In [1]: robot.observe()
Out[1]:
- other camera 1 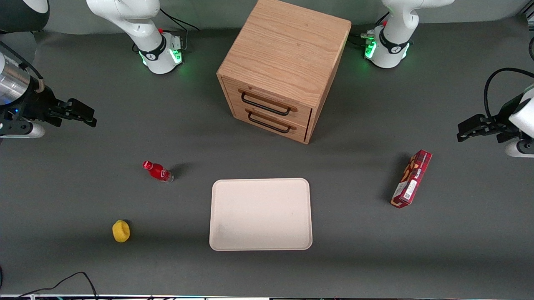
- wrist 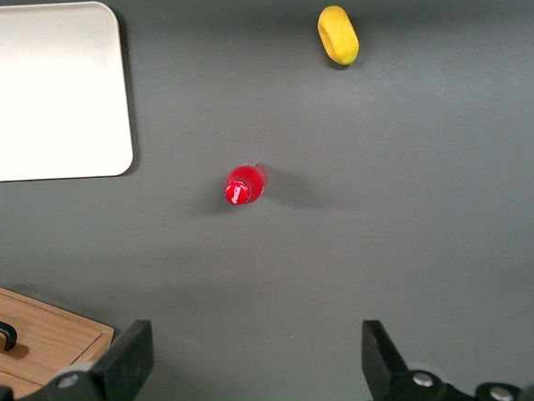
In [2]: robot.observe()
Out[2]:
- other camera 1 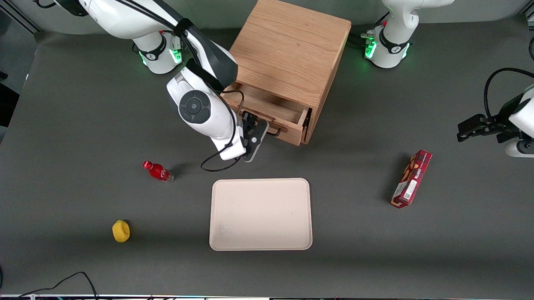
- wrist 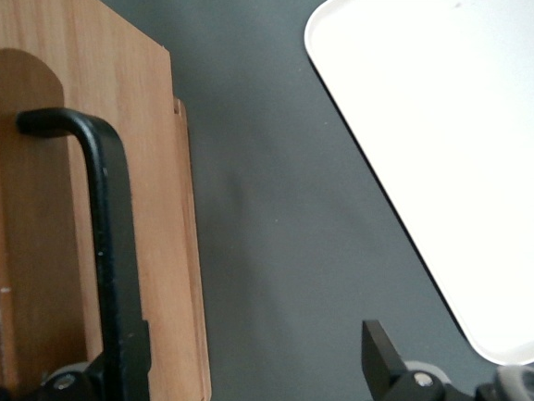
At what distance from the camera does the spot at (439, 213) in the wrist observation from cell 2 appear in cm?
Approx. 33.6 cm.

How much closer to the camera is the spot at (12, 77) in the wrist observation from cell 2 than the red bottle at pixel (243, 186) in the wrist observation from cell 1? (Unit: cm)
28.0 cm.

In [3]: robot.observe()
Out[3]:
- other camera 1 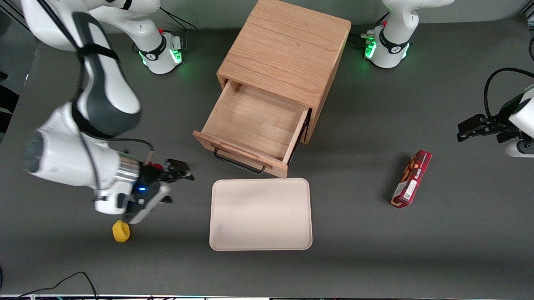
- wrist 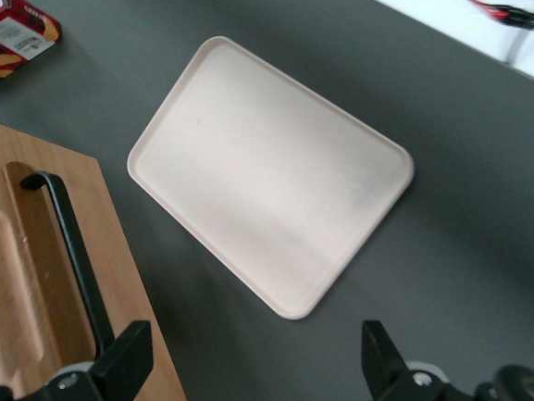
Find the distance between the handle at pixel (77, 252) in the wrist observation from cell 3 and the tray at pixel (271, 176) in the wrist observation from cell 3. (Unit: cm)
Approx. 29.0 cm.

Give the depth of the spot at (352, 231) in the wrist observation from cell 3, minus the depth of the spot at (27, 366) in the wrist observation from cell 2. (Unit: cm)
34.7 cm.

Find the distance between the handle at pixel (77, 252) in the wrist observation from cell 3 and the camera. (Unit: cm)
Approx. 28.2 cm.

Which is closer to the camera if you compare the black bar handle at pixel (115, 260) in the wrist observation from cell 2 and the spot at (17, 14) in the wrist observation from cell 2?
The black bar handle at pixel (115, 260) in the wrist observation from cell 2.

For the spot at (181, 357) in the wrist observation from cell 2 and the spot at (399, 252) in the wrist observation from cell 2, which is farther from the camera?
The spot at (399, 252) in the wrist observation from cell 2.

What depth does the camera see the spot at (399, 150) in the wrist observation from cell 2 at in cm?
Approx. 34.4 cm.

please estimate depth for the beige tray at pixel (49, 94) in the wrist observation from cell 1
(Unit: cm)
Approx. 59.0 cm.

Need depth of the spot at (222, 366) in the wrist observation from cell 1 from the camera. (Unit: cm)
Approx. 66.0 cm.

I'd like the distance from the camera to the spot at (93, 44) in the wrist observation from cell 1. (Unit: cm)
Approx. 57.6 cm.

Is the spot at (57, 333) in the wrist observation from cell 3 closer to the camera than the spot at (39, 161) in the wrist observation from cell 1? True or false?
True.

